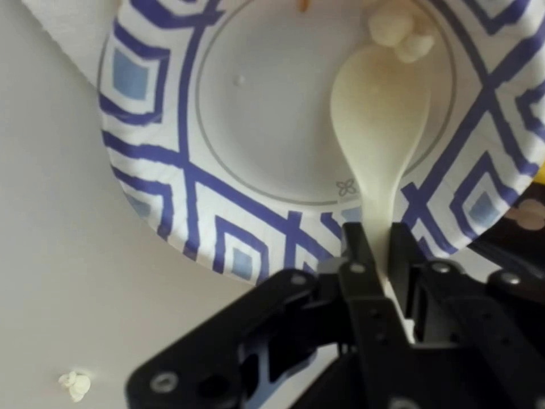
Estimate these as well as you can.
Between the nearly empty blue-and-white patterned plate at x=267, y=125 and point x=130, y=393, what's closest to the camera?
Point x=130, y=393, I think.
